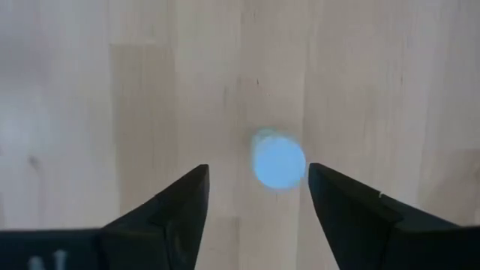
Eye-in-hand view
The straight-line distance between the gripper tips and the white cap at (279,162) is 2.2cm.
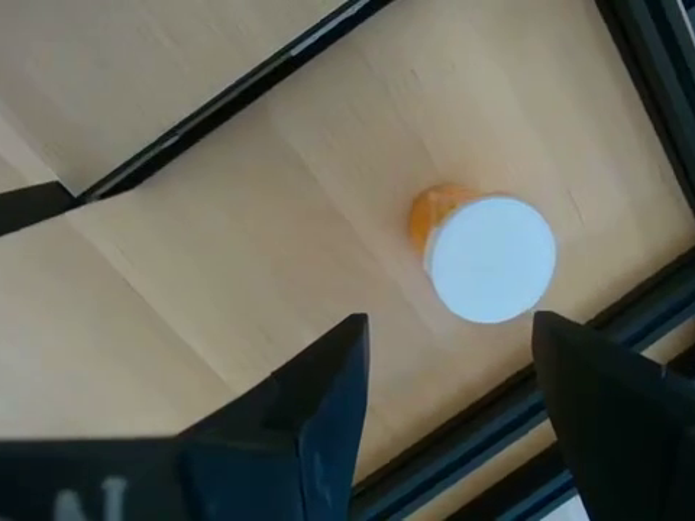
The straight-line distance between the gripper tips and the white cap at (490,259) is 5.5cm.
